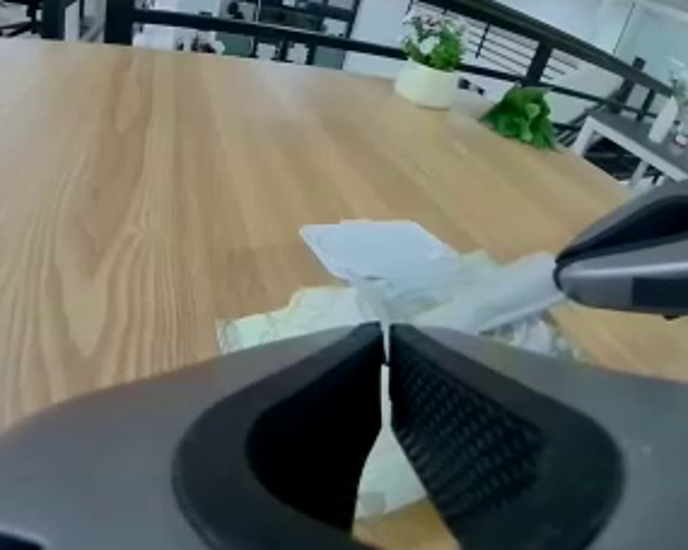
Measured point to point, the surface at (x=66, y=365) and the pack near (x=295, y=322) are 13 centimetres apart.
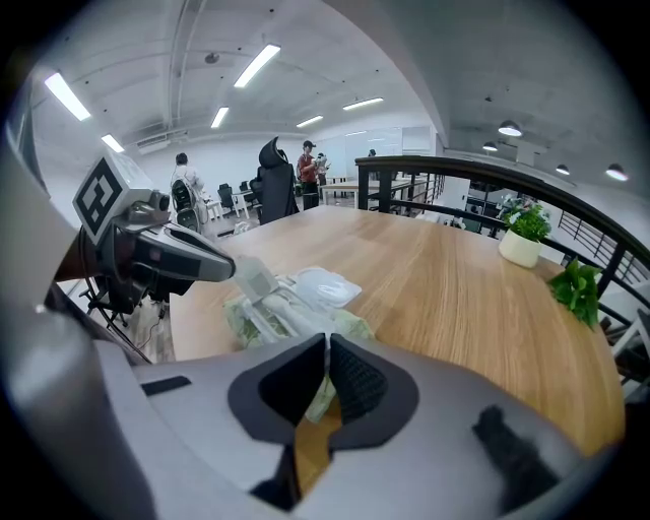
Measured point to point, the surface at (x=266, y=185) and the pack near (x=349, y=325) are 117 centimetres apart.
